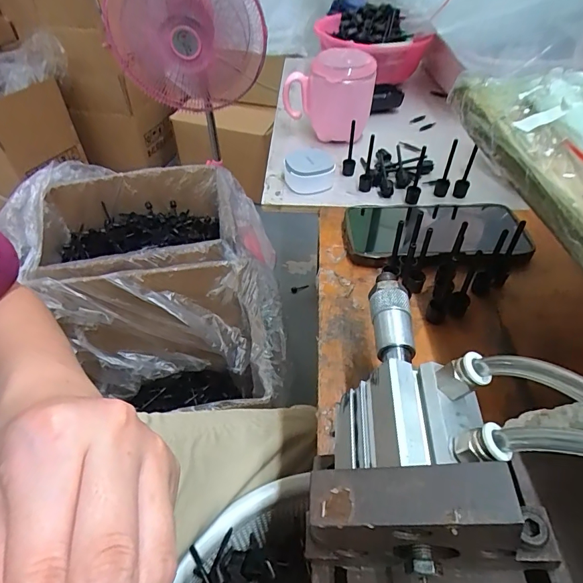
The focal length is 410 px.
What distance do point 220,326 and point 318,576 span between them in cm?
63.6

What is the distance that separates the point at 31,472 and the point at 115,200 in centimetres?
102.4

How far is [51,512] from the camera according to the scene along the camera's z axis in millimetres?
116

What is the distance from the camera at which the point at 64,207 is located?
3.374 ft

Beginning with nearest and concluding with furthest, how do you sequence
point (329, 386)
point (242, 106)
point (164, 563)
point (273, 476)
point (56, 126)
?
point (164, 563) → point (329, 386) → point (273, 476) → point (242, 106) → point (56, 126)

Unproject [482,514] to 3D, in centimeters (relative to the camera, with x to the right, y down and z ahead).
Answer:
(6.2, 7.2, 13.1)

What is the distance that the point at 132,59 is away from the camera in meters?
0.909

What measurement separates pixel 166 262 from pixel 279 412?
433 mm

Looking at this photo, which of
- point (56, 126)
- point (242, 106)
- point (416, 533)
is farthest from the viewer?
point (56, 126)

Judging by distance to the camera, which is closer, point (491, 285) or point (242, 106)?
point (491, 285)

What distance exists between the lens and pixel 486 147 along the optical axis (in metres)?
0.255

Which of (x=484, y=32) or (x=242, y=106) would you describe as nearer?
(x=484, y=32)

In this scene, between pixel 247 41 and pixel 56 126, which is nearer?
pixel 247 41

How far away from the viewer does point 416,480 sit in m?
0.145

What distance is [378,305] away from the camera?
24.4cm

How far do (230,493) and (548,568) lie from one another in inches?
11.55

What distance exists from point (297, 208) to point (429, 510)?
355 mm

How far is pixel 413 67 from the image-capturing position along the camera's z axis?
624 mm

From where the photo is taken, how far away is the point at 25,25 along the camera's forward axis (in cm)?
145.1

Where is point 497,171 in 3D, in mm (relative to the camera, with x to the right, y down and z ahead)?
(242, -141, 476)

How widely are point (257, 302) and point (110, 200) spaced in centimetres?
58.3

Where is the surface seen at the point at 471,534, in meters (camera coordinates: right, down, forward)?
(0.059, 0.080, 0.134)

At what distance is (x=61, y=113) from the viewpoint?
1.570 meters
